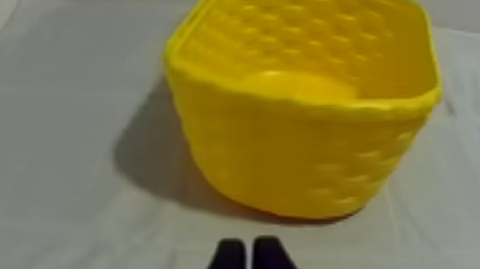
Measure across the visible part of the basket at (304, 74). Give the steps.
True span: about 17.2 cm
Opposite edges: (165, 71), (427, 115)
Span in pixels = sqrt((427 - 165)^2 + (115 - 71)^2) = 266 px
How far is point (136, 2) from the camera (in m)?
0.695
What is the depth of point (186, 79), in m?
0.334
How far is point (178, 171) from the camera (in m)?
0.431
